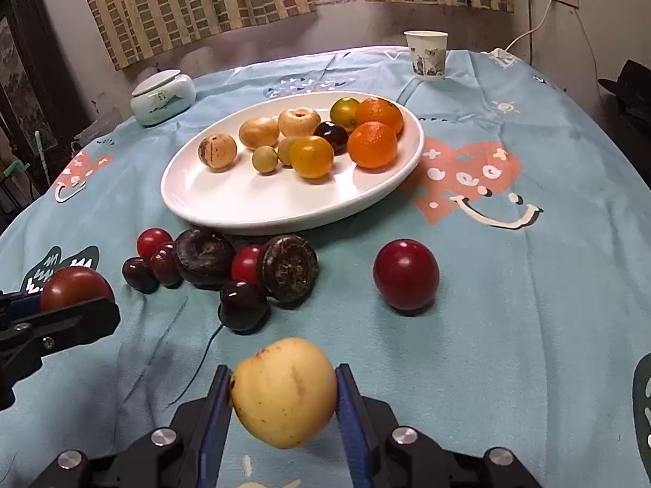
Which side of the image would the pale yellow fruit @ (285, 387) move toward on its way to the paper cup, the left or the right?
right
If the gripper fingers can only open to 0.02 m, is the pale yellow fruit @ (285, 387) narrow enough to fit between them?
No
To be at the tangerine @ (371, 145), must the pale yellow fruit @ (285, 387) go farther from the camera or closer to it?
farther
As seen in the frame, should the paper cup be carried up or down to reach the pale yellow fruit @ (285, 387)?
down
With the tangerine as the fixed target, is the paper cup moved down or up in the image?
down
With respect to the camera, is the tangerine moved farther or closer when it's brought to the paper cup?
farther
